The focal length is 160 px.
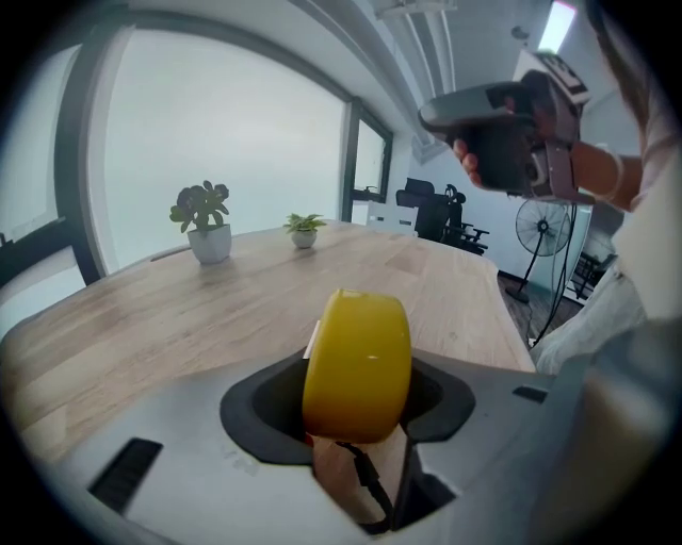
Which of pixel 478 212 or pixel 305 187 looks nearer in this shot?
pixel 305 187

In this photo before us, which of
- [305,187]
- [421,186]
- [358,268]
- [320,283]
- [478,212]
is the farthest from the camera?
[478,212]

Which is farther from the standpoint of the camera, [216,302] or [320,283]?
[320,283]

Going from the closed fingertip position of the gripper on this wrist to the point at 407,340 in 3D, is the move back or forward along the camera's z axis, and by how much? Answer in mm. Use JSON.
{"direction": "back", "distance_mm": 28}

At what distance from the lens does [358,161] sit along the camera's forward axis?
1.403 m

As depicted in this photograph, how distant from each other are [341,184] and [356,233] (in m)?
1.000

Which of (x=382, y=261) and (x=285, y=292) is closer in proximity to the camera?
(x=285, y=292)

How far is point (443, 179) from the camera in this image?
2256mm

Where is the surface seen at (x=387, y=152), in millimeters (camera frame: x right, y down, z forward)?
(551, -1529, 1753)

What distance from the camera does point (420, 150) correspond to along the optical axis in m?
2.200

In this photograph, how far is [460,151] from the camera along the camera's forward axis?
12.3cm

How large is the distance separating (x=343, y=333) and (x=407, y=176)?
89.46 inches

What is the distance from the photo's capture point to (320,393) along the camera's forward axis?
70 mm

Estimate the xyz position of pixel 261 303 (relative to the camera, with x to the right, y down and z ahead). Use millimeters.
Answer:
(-103, 41, 184)

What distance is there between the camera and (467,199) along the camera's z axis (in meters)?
2.152

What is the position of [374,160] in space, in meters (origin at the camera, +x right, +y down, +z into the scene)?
(0.350, -1.298, 1.636)

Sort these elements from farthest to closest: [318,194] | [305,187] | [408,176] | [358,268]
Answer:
[408,176] > [318,194] > [305,187] > [358,268]

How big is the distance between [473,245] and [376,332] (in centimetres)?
221.6

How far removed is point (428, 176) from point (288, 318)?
125.39 inches

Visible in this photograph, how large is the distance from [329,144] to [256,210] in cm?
80.7

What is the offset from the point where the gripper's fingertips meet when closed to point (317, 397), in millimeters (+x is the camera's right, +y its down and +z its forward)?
(-22, 12, -41)

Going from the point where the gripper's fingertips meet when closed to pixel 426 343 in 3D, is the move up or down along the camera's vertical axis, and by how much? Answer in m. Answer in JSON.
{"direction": "down", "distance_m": 0.022}

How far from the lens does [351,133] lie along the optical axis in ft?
3.660

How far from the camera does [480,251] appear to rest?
1619 millimetres

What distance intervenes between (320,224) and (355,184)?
1.369 metres

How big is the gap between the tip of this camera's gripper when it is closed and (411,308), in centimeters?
12.3

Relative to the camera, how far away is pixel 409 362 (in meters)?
0.075
